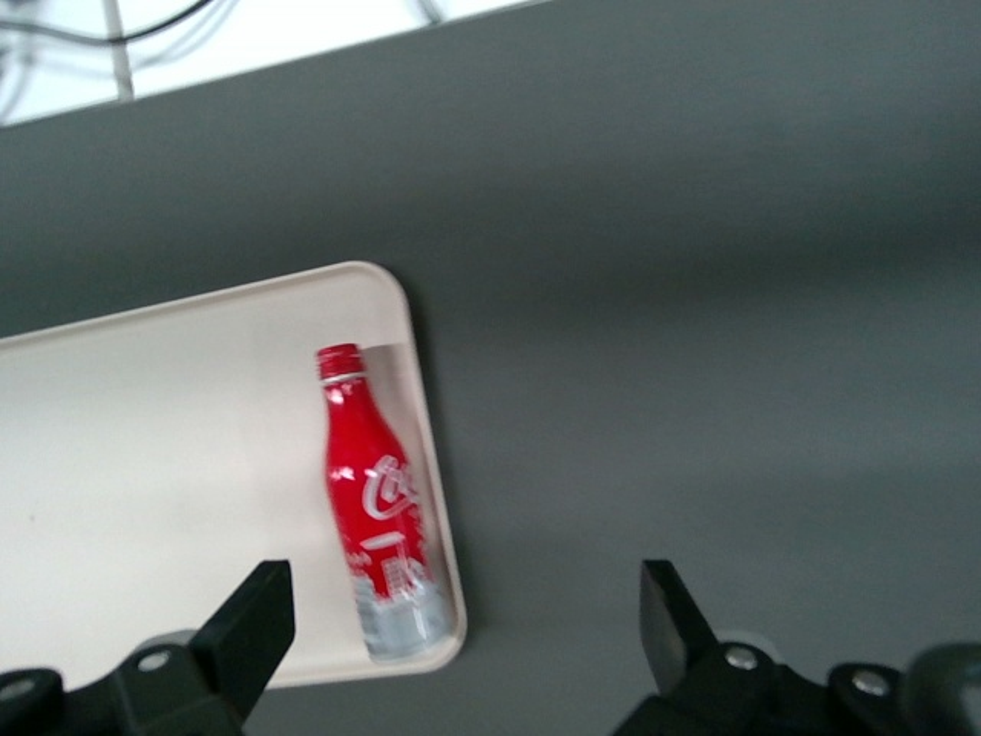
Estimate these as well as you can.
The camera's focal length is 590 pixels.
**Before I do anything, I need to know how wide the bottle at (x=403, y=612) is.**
Something like 5 centimetres.

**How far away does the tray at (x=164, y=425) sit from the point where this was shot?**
About 42 centimetres from the camera.

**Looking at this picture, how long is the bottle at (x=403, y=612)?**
I'd say 20 centimetres.

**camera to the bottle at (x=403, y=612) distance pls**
Approximately 36 centimetres.

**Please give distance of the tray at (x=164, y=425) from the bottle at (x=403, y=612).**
22 centimetres

